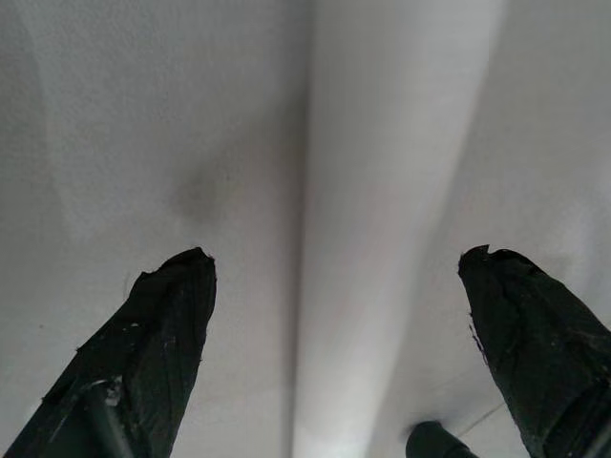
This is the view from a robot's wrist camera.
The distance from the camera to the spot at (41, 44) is 8.0 centimetres.
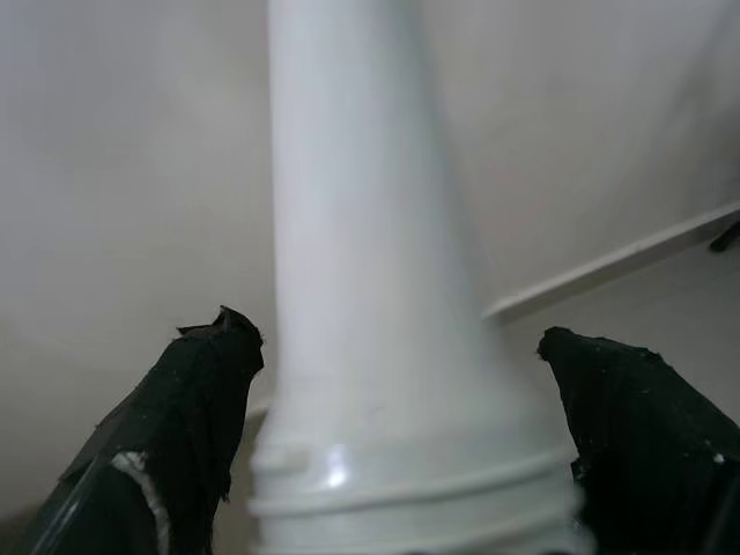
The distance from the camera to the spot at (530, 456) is 6.8 centimetres.
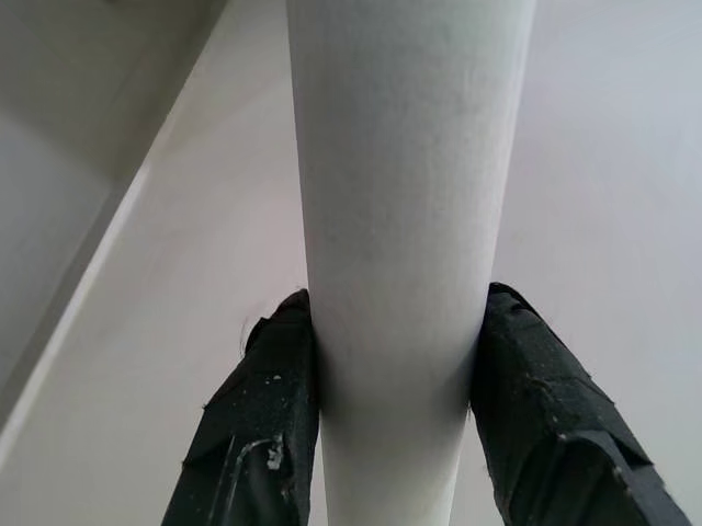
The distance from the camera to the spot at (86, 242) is 85.2 centimetres.
